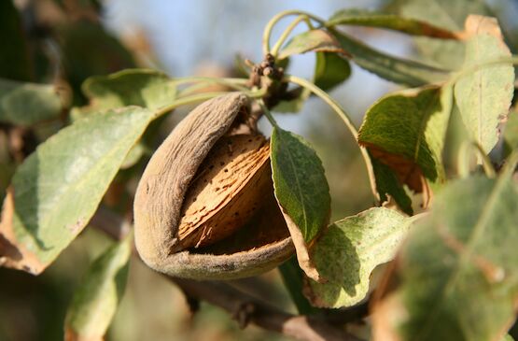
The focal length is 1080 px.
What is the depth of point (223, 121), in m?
0.251
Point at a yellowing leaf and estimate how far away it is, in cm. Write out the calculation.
Location: (484, 82)
Opposite edges: (484, 149), (485, 17)
Apparent size = √((485 - 484)² + (149 - 17)²) = 132 px
Real size ≈ 3.1 cm
Depth = focal length · real size / apparent size = 1080 · 3.1 / 132 = 25.4 cm
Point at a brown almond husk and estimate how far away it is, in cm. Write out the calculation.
Location: (211, 206)
Opposite edges: (209, 100), (211, 277)
Apparent size = √((211 - 209)² + (277 - 100)²) = 177 px
Real size ≈ 4.1 cm
Depth = focal length · real size / apparent size = 1080 · 4.1 / 177 = 25.0 cm
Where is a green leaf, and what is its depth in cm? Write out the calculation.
Location: (300, 191)
Opposite edges: (288, 132), (316, 279)
Apparent size = √((316 - 288)² + (279 - 132)²) = 150 px
Real size ≈ 3.4 cm
Depth = focal length · real size / apparent size = 1080 · 3.4 / 150 = 24.5 cm
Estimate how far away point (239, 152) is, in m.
0.252
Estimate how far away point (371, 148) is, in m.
0.259
